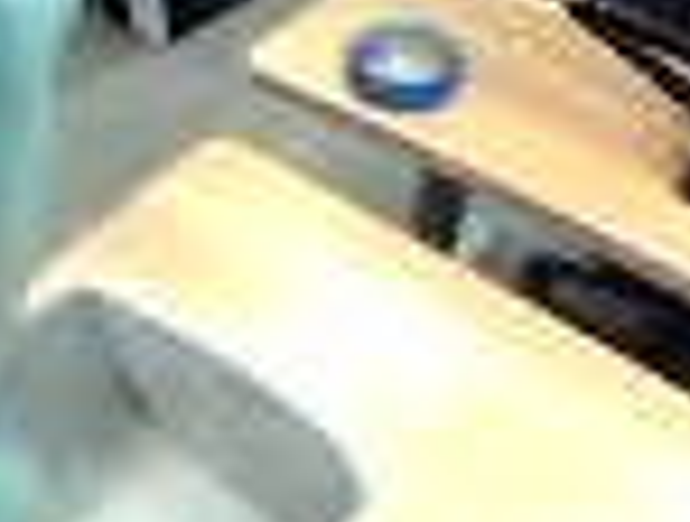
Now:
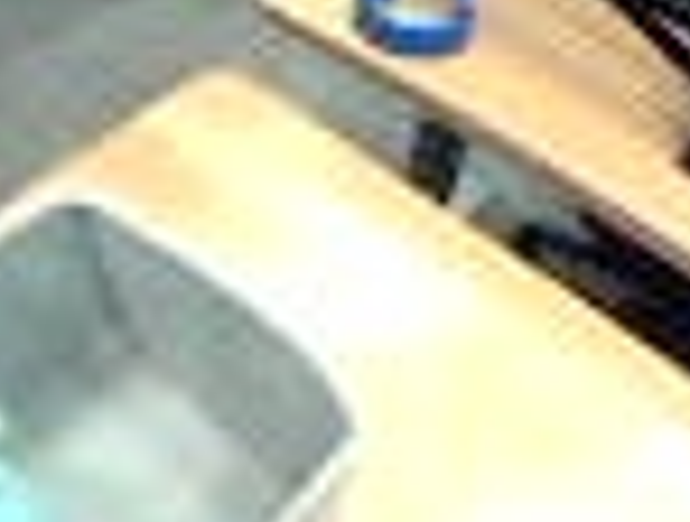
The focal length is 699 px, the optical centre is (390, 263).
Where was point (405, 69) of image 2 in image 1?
[399, 125]
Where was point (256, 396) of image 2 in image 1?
[270, 465]
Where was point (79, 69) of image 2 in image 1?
[79, 139]
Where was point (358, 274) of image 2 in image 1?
[369, 331]
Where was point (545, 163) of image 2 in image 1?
[545, 206]
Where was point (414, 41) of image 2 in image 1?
[406, 97]
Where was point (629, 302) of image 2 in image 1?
[641, 333]
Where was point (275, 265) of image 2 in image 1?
[286, 328]
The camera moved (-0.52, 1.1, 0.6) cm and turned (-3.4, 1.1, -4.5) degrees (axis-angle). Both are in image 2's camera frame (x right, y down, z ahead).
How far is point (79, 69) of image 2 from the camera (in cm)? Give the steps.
In image 1: (79, 139)
Lens distortion: too large to triangulate
Depth by eye ≈ 181.8 cm
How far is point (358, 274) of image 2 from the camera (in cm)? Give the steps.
In image 1: (369, 331)
Lens distortion: small
With the camera's turn undone = (369, 331) rotated by (3.4, -1.1, 4.5) degrees = (352, 287)
Parallax in y = 287 - 274 = 13 px
Pixels from centre = 287 - 263 = 24 px
Depth = (focal length × move down - pixels from centre × move ahead) / parallax = (699 × 1.1 - 24 × 0.6) / 13 = (768.9 - 14.4) / 13 = 754.5 / 13 = 58.0 cm
